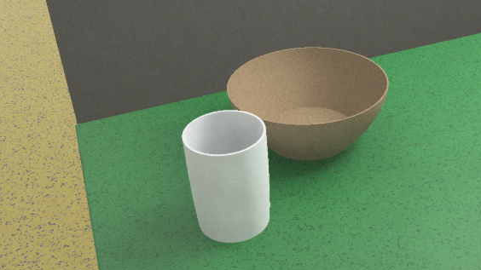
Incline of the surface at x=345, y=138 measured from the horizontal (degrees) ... 61
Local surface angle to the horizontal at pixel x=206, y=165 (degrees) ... 90
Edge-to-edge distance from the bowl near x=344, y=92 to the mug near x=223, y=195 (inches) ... 0.5
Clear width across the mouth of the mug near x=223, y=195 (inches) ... 2.9
